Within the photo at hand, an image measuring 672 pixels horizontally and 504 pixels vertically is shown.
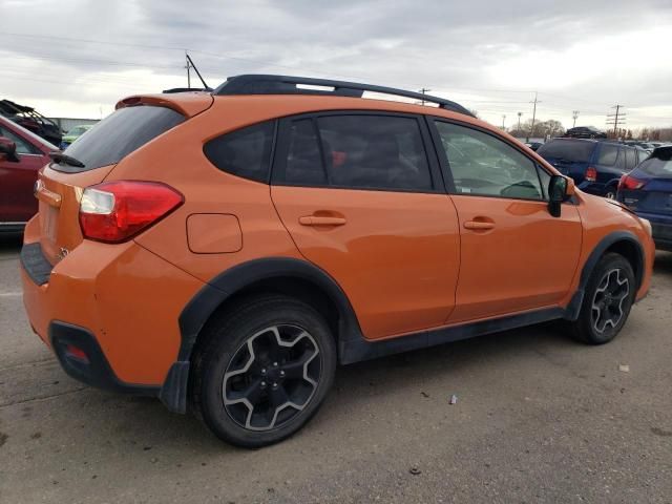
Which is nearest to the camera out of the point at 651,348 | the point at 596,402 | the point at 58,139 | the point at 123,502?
the point at 123,502

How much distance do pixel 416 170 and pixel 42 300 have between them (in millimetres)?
2014

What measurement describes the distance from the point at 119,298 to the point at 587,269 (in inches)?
127

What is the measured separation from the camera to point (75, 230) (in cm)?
244

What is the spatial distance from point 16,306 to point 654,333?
5.43 meters

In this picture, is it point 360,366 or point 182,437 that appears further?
point 360,366

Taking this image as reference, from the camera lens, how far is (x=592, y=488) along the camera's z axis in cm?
253

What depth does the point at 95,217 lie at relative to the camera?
2.33 meters

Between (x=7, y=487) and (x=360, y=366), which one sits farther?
(x=360, y=366)

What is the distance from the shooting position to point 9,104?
13.6 meters

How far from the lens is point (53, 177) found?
9.27ft

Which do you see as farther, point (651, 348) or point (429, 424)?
point (651, 348)

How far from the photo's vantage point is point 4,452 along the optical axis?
8.64ft

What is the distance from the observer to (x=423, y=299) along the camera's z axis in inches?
124

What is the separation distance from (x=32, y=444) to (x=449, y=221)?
8.01 feet

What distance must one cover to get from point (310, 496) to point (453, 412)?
111cm

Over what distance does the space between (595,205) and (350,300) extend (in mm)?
2317

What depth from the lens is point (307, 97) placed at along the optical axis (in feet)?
9.41

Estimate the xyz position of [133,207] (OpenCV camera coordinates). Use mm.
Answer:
(-831, -184, 2287)

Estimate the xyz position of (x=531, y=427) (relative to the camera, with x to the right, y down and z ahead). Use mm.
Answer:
(1070, 961, 3037)

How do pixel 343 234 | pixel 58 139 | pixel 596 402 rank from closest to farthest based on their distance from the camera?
pixel 343 234, pixel 596 402, pixel 58 139

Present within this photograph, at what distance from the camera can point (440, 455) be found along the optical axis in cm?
276

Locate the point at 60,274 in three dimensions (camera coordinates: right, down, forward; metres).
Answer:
(-1.16, 0.09, 2.34)
